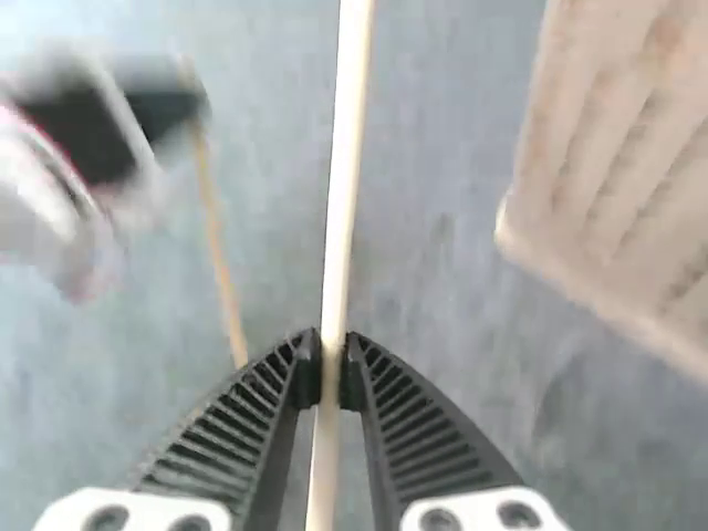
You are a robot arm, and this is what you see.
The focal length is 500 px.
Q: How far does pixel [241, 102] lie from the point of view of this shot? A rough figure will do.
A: 12 inches
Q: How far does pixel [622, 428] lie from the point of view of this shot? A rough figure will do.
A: 8 inches
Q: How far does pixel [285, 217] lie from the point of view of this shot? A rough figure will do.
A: 11 inches
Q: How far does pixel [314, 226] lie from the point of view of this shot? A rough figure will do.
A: 10 inches
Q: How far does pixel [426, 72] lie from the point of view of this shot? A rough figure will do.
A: 12 inches
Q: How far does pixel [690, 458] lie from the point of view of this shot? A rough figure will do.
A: 8 inches
